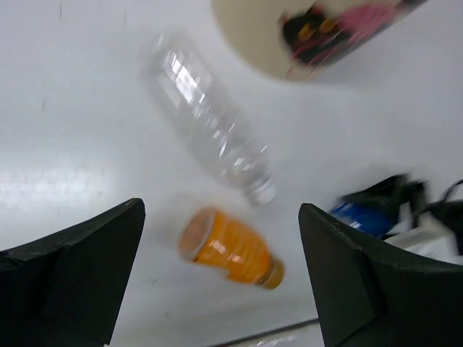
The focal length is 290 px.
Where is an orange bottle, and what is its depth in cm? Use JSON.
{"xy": [230, 247], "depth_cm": 27.6}
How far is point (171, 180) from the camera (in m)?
0.323
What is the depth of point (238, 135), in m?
0.362
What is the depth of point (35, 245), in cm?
8.6
